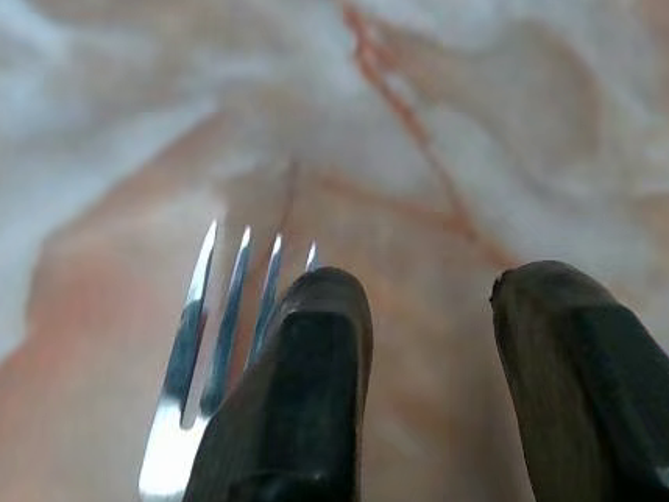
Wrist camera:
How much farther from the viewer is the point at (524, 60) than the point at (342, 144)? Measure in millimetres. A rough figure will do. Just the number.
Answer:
40
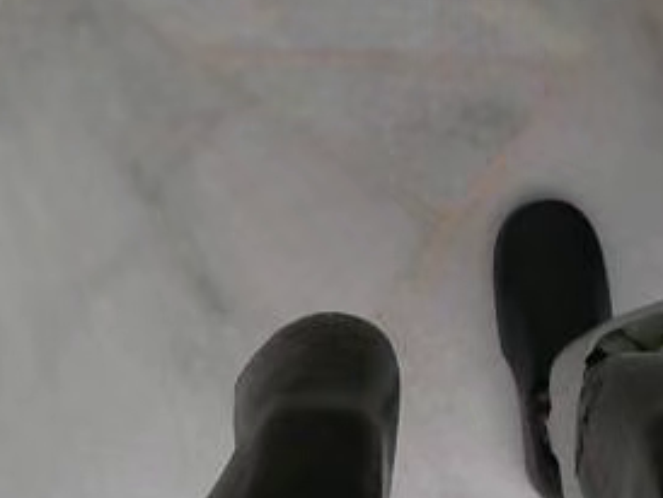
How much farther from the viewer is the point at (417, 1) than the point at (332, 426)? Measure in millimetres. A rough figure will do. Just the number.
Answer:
552
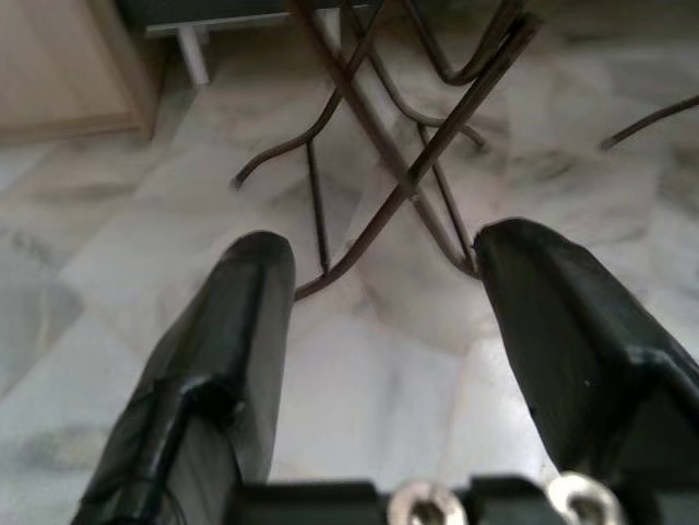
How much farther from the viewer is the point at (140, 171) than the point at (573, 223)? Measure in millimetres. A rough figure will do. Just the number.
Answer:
128
